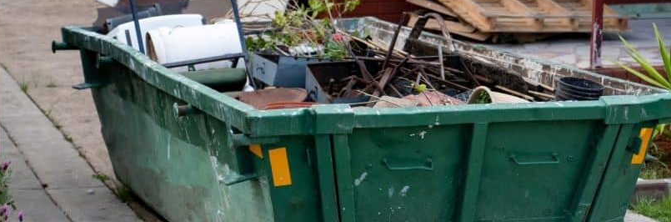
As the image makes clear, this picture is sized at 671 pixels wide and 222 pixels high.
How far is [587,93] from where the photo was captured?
186 inches

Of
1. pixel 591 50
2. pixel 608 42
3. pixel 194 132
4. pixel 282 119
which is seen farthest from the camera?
pixel 608 42

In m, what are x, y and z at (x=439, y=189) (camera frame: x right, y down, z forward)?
(0.40, 0.30, 4.54)

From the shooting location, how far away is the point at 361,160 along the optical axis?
4.39m

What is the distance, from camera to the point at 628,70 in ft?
25.4

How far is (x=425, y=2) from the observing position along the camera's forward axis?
10.6m

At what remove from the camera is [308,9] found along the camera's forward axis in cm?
705

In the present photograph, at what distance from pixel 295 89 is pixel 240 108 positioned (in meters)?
1.19

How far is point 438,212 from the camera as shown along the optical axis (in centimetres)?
459

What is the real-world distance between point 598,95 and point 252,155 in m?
1.44

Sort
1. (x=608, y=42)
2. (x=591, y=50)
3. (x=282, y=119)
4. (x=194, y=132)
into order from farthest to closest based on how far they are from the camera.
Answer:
(x=608, y=42)
(x=591, y=50)
(x=194, y=132)
(x=282, y=119)

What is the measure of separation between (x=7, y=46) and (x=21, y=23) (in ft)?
4.87

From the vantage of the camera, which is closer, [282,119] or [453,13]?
[282,119]

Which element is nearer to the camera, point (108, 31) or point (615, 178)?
point (615, 178)

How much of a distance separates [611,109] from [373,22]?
300 centimetres

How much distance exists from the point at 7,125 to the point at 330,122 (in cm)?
529

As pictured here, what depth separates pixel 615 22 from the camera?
33.4 ft

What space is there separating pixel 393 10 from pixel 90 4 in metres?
5.39

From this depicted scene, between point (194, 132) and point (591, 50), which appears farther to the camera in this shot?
point (591, 50)

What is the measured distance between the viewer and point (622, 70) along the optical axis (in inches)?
327

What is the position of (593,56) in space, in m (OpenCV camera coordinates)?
(1.83, -0.39, 8.30)

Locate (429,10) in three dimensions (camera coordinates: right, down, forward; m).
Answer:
(0.85, -0.91, 10.60)

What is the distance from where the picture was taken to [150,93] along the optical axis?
5767 millimetres
